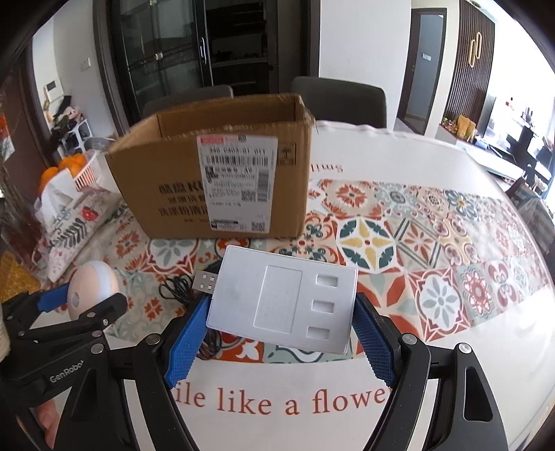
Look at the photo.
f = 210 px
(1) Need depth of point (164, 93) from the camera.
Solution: ~1150 millimetres
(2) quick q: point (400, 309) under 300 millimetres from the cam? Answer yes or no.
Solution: yes
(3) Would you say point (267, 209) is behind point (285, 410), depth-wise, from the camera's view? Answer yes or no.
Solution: yes
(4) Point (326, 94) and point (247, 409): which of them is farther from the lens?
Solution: point (326, 94)
